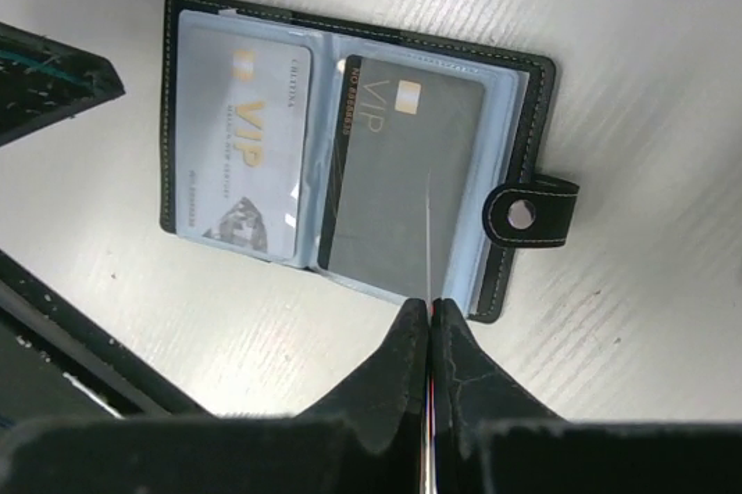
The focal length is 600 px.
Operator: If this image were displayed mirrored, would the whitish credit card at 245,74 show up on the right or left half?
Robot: right
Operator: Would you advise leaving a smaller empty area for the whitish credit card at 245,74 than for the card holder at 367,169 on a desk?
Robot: yes
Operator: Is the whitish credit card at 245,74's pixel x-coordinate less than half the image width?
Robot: yes
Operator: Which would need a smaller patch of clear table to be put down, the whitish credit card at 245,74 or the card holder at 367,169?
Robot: the whitish credit card
